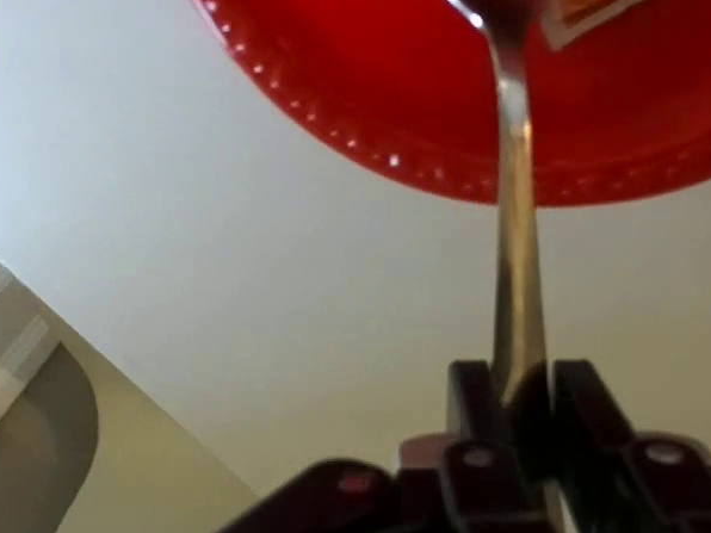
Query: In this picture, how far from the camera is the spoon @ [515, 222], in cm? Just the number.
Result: 16.0
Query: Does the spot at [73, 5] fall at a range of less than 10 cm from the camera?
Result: No
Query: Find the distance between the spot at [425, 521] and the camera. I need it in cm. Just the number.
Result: 11.9
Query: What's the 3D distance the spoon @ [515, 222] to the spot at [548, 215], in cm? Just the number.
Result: 9.2
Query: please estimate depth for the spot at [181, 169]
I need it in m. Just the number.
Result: 0.277
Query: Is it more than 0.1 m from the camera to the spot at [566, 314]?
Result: Yes
